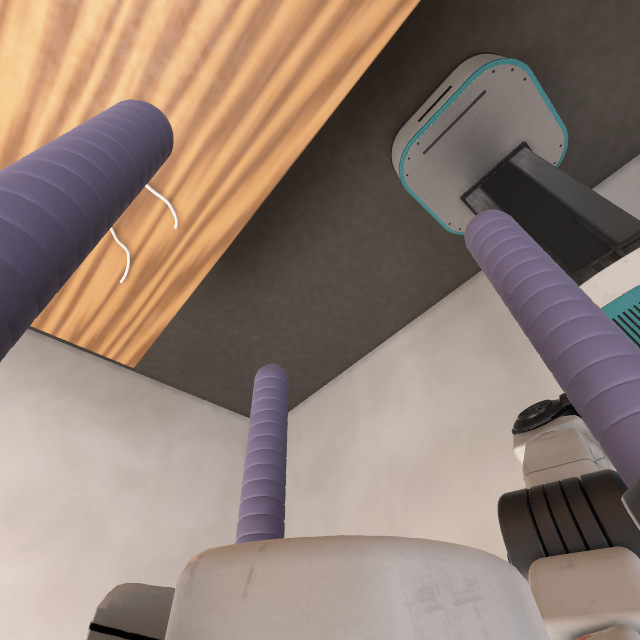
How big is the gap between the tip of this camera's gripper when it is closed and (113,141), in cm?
7.7

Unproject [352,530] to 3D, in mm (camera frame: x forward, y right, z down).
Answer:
(1732, 160, 1035)

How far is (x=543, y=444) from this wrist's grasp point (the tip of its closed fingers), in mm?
488

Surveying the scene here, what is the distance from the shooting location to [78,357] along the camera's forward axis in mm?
2158

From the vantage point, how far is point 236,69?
2.161 ft

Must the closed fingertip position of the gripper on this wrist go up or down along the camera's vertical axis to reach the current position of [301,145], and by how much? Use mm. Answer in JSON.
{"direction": "up", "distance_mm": 349}

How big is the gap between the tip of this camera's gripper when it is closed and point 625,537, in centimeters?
28.6

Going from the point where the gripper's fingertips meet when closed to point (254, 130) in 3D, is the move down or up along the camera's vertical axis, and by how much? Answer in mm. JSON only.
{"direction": "up", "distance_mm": 369}

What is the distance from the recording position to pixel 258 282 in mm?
1899

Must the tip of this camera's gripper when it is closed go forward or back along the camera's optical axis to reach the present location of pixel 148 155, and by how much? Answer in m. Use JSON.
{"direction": "back", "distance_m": 0.056}

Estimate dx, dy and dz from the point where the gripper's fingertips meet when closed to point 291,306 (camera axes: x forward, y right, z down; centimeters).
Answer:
(188.0, -15.9, -5.4)

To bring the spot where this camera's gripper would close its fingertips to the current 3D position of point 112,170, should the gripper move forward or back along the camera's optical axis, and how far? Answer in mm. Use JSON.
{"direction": "back", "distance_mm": 70}

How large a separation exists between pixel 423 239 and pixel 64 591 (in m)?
2.28

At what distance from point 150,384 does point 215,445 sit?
23.82 inches

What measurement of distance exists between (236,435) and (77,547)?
1099 mm

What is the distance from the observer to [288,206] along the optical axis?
1.62 meters

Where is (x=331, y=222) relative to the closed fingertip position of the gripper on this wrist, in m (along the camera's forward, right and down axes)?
(1.541, 0.060, -0.442)

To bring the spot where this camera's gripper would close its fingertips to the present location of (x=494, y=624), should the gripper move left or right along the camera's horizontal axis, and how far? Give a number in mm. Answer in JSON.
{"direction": "right", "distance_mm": 23}

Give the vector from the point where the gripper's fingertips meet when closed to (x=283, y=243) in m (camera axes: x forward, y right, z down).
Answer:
(1.607, -0.176, -0.356)

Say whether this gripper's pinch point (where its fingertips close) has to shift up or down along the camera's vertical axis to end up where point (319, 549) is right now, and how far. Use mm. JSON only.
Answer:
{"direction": "down", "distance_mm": 47}
